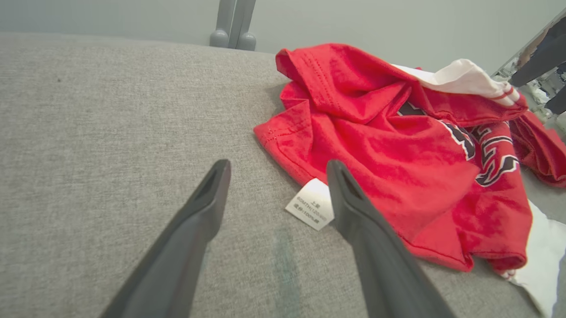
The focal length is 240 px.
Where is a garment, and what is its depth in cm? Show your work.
Position in the image: (396, 167)
Edges: (275, 56), (529, 210)
Size in pixels = √((529 - 275)² + (210 - 56)²) = 297 px
Actual size ≈ 22.8 cm
Distance from the camera = focal length × actual size / size in pixels = 240 × 22.8 / 297 = 18.4 cm
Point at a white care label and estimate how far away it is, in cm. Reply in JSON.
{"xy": [311, 208], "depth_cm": 14.7}
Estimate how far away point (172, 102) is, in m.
0.18
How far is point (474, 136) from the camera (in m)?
0.24
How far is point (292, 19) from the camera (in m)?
0.56
